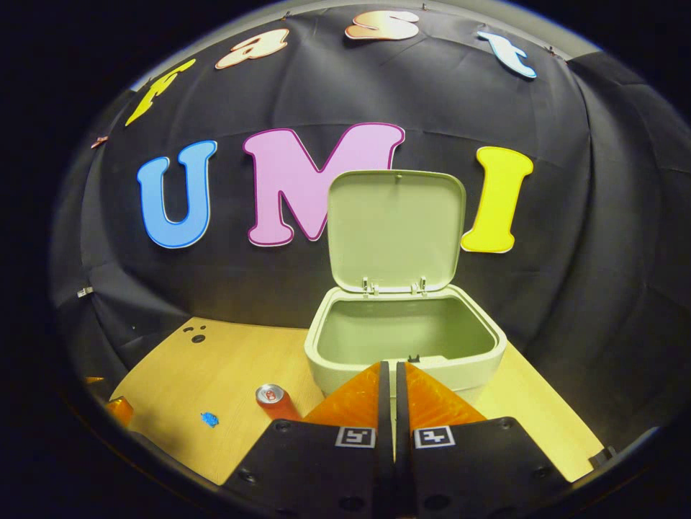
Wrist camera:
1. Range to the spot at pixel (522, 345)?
Estimated at 59.3 cm.
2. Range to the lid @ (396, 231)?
Estimated at 30.6 cm.
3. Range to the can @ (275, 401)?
Estimated at 29.2 cm.
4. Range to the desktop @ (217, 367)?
Estimated at 48.9 cm.
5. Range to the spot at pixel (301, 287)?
Estimated at 57.4 cm.
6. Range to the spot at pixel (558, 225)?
Estimated at 42.0 cm.
